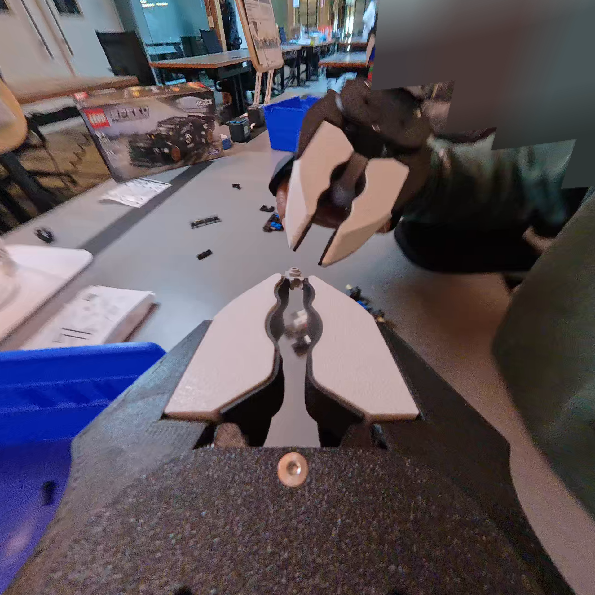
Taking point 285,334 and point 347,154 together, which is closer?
point 347,154

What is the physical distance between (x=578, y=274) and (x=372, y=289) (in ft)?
0.56

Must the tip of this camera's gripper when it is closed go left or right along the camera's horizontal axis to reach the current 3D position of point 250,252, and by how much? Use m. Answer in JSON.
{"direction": "left", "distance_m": 0.068}

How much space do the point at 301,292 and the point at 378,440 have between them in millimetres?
254

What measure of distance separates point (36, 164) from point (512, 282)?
3.74 meters

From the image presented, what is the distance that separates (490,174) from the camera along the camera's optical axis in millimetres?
287

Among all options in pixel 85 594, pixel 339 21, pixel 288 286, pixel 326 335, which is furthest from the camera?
pixel 339 21

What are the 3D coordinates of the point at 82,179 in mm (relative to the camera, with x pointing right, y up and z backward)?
(-2030, 1109, -2355)

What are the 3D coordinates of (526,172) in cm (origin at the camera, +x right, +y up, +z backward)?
(26.2, 14.4, -28.7)

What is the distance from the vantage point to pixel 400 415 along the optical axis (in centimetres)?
6.3

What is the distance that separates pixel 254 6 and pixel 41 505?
53.37 inches

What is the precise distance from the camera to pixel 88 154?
9.275ft

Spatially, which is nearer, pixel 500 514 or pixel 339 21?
pixel 500 514

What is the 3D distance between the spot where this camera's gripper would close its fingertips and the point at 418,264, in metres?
0.25

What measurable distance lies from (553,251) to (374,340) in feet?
0.77

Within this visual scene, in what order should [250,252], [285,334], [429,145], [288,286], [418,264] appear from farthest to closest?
[250,252] → [418,264] → [285,334] → [429,145] → [288,286]

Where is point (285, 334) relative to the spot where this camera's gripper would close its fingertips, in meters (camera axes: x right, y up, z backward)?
(-0.012, -0.049, -0.124)

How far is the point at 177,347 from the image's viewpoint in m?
0.08

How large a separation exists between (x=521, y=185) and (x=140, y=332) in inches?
18.48

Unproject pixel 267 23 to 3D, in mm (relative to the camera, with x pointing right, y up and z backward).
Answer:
(-115, 1063, -968)

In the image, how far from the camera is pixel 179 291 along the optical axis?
317 millimetres

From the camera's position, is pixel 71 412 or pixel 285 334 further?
pixel 285 334

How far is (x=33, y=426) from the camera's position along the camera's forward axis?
0.603 ft

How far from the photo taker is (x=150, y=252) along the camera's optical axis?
0.38 metres

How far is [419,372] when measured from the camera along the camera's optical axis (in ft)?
0.24

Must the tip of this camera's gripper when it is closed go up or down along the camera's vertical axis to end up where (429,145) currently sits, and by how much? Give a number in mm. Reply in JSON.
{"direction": "up", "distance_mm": 103}

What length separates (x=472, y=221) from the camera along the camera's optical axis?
32.9cm
